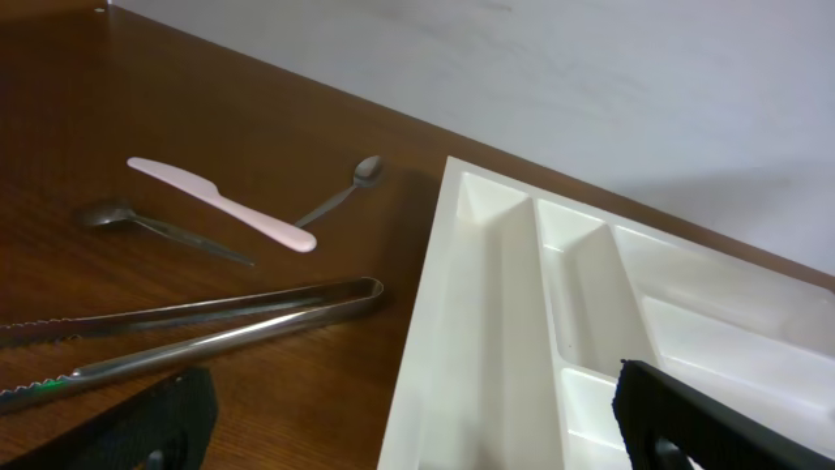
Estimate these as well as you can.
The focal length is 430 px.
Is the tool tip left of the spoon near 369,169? no
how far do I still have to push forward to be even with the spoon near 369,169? 37.6 cm
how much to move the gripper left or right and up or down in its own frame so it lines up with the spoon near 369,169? left 5.4 cm / down 6.6 cm
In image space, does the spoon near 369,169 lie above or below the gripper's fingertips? above
